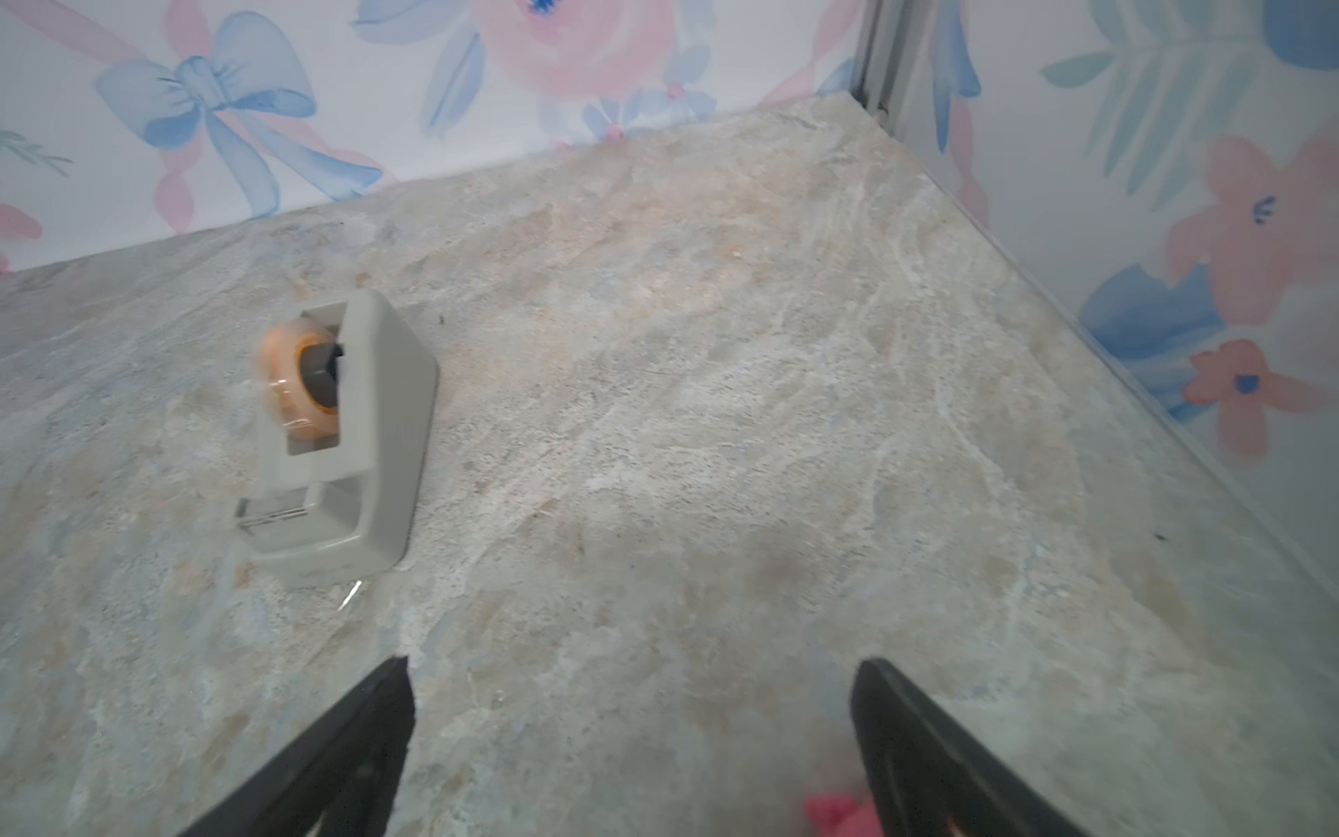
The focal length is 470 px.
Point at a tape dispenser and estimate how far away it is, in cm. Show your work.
Location: (377, 434)
Opposite edges: (315, 587), (359, 291)
Size in pixels = sqrt((359 - 315)^2 + (587 - 291)^2) = 299 px
Real size: about 12.1 cm
Depth = focal length * real size / size in pixels = 470 * 12.1 / 299 = 19.0 cm
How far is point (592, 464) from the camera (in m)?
0.21
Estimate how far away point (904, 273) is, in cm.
25.2
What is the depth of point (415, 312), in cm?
28.8
